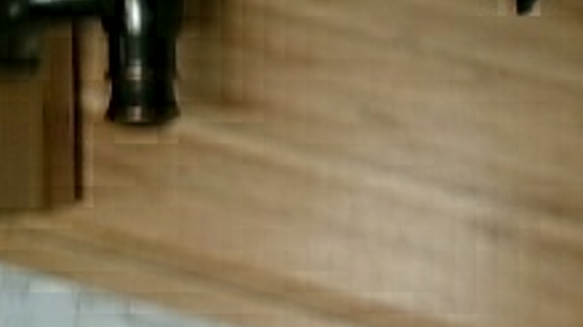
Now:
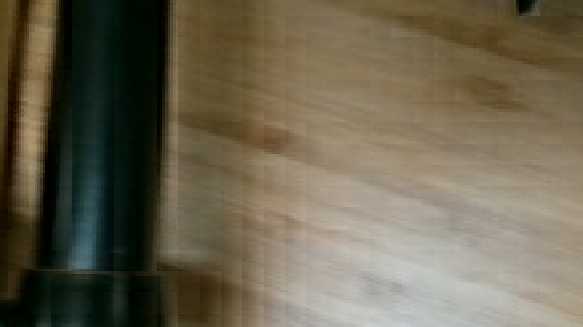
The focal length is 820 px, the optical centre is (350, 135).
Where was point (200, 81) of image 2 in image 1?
out of view
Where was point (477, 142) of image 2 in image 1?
out of view
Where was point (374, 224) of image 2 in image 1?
out of view
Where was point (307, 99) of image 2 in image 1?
out of view
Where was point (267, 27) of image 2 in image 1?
out of view
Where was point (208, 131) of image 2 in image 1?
out of view
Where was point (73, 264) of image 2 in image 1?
out of view
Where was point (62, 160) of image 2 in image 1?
out of view
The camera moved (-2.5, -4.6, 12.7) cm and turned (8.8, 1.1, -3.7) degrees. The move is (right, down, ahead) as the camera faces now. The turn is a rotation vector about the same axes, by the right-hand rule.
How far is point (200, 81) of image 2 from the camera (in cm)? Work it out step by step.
In image 1: out of view, so can't triangulate
Depth: about 22.6 cm
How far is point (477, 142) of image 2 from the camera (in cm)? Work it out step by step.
In image 1: out of view, so can't triangulate
Depth: about 21.6 cm
